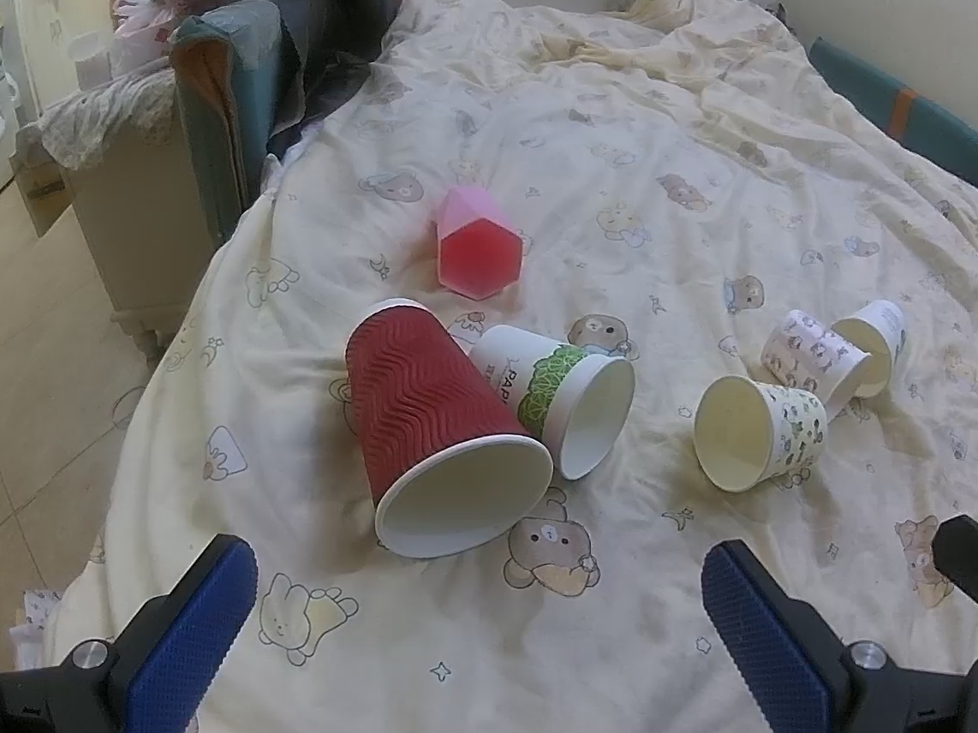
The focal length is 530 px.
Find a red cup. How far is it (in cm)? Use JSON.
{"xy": [453, 469], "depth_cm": 22.0}
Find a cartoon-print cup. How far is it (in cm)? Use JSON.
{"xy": [571, 396], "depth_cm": 25.4}
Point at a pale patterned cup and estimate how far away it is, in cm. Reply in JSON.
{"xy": [809, 357], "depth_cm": 32.1}
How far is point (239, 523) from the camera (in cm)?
22.4
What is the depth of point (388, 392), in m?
0.24
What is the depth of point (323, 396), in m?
0.30
